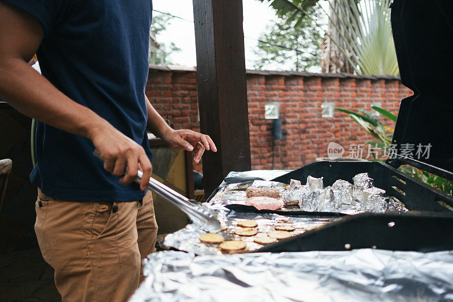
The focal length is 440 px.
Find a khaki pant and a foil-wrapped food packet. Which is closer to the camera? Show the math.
Khaki pant: pixel (95, 245), depth ≈ 123.4 cm
Foil-wrapped food packet: pixel (360, 184), depth ≈ 155.0 cm
Comparison: 123.4 < 155.0
Closer to the camera: khaki pant
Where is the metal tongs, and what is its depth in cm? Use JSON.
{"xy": [182, 203], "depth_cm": 110.6}
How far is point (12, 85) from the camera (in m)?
1.057
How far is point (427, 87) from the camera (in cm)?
157.6
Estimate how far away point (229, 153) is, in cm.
232.1
